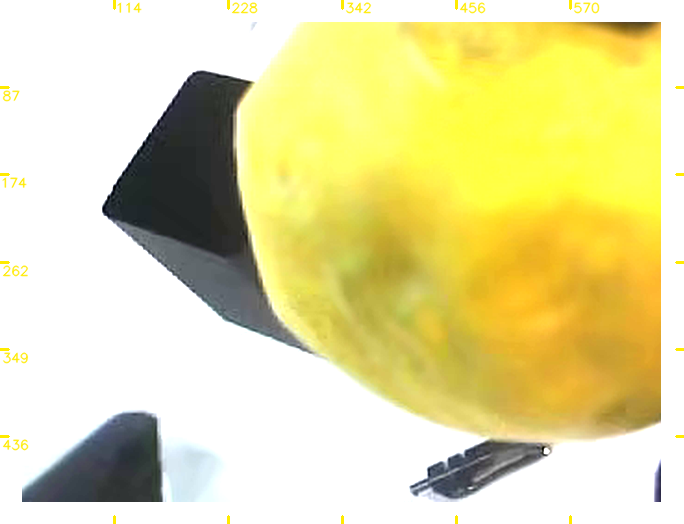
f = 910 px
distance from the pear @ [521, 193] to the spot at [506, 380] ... 2.0 cm
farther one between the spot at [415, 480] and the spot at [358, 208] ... the spot at [415, 480]
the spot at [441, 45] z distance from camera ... 8.5 cm
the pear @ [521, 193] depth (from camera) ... 8.1 cm
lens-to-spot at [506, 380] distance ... 8.9 cm
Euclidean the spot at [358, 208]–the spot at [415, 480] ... 30.2 cm
